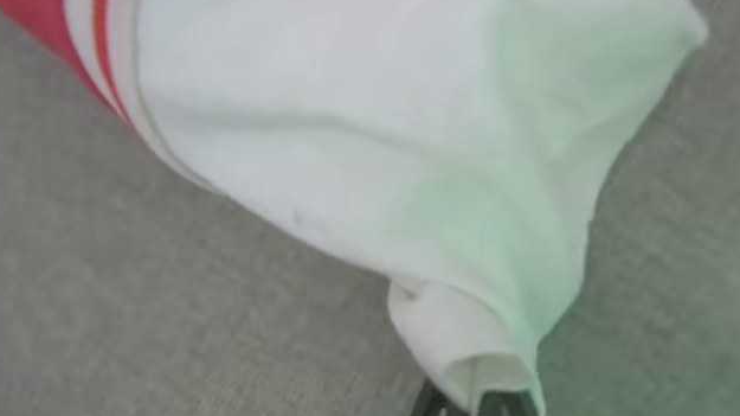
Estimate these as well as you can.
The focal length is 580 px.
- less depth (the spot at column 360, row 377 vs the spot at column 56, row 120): the spot at column 360, row 377
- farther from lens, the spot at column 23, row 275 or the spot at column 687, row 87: the spot at column 23, row 275
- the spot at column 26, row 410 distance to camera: 140 mm
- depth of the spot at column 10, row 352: 142 mm
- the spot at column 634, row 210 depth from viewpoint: 103 mm
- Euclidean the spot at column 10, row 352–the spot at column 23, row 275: 18 mm
